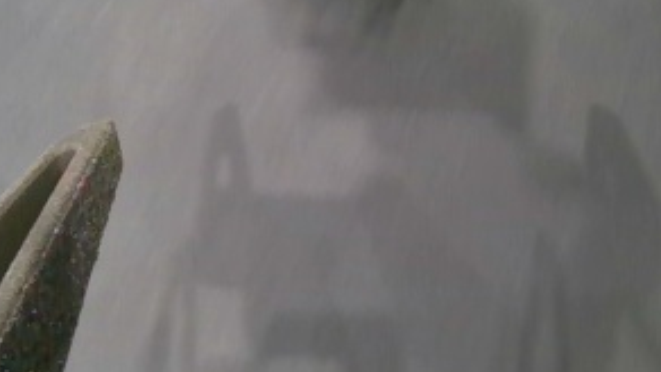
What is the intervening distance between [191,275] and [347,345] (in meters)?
0.052

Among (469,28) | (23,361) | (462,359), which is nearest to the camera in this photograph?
(23,361)

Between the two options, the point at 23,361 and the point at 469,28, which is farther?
the point at 469,28

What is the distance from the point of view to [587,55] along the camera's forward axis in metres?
0.200

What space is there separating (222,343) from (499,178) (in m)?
0.098

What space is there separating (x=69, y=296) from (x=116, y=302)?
0.130m

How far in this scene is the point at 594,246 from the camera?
0.692 ft

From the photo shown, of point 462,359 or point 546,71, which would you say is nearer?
point 546,71

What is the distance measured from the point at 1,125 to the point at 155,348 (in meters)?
0.083

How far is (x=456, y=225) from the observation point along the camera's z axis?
0.701ft

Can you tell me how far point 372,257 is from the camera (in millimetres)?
218

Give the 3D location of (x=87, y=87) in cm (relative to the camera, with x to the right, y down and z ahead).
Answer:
(-7.2, -2.9, 21.7)

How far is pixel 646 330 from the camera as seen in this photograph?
21.5cm

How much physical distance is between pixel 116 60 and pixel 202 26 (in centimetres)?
2.8

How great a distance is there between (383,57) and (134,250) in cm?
9.5

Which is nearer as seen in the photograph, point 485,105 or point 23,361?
point 23,361

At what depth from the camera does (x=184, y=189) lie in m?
0.220

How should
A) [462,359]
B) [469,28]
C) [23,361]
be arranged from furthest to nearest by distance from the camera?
[462,359] → [469,28] → [23,361]

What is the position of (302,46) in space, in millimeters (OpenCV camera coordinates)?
(-8, -39, 208)

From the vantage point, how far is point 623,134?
0.667ft

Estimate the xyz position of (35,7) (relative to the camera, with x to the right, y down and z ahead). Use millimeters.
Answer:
(-86, -52, 213)

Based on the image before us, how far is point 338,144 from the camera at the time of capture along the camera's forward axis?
0.213 metres

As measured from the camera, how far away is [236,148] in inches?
8.50
